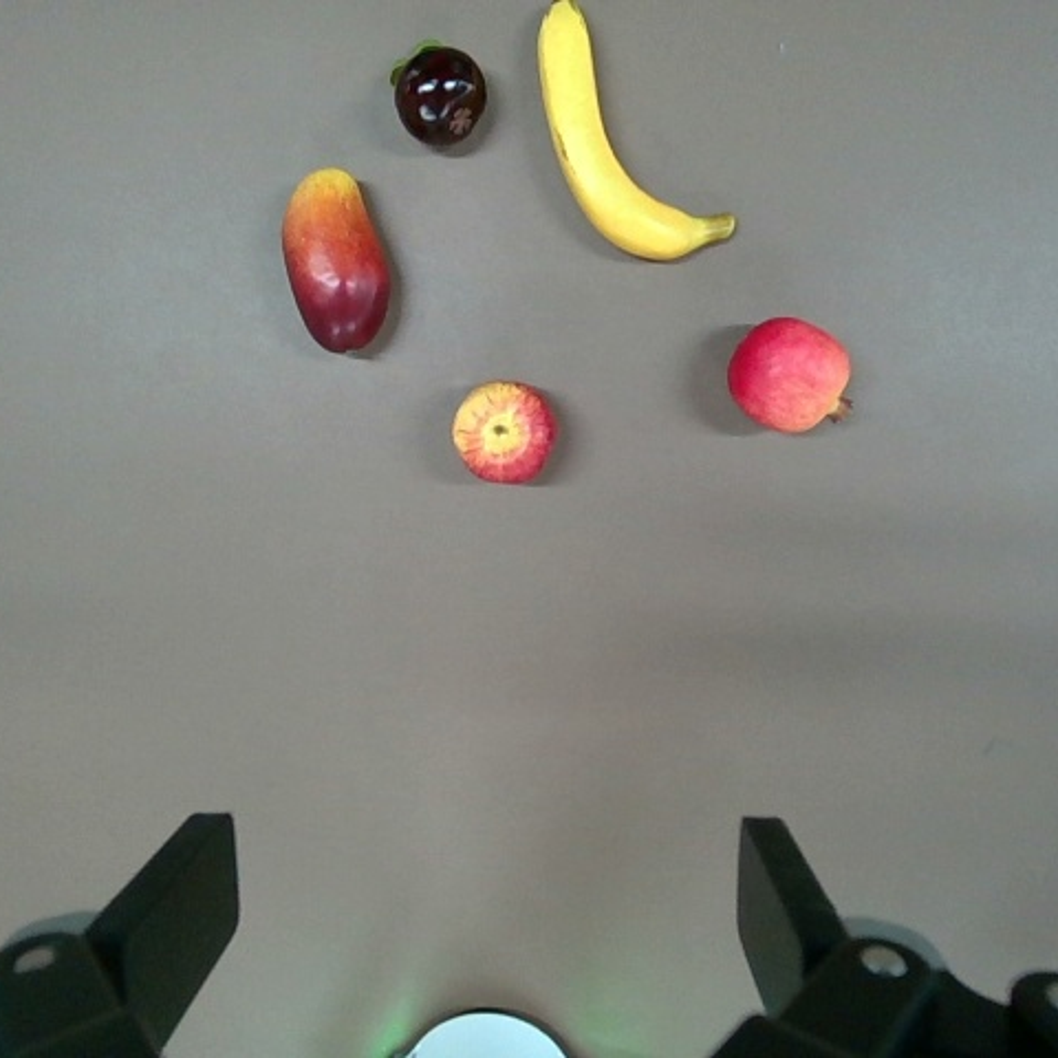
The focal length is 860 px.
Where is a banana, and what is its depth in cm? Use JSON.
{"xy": [638, 221], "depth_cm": 57.5}
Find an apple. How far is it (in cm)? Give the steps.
Location: (505, 428)
Opposite edges: (452, 433), (556, 433)
Span in pixels = 556 - 452 = 104 px
True span ~ 7.0 cm
Distance from the camera = focal length * true span / span in pixels = 860 * 7.0 / 104 = 57.9 cm
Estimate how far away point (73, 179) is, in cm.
61.5
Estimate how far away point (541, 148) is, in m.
0.60
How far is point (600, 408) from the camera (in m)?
0.63
